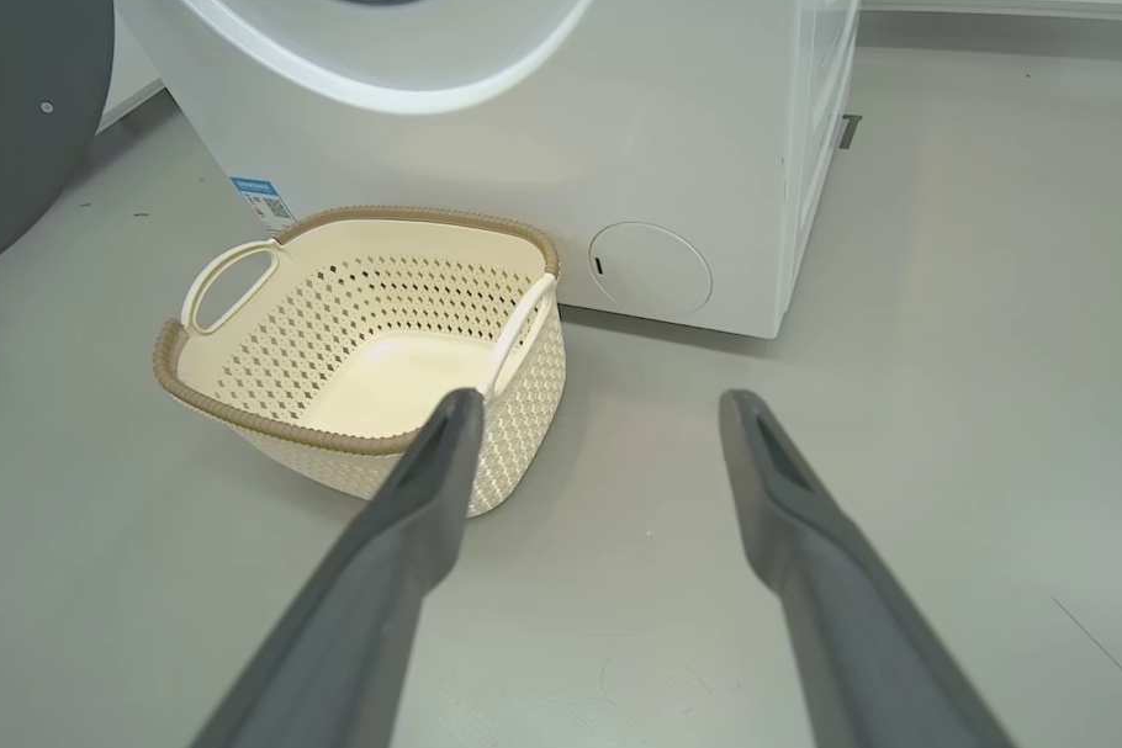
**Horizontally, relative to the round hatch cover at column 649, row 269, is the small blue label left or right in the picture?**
left

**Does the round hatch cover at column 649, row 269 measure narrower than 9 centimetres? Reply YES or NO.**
NO.

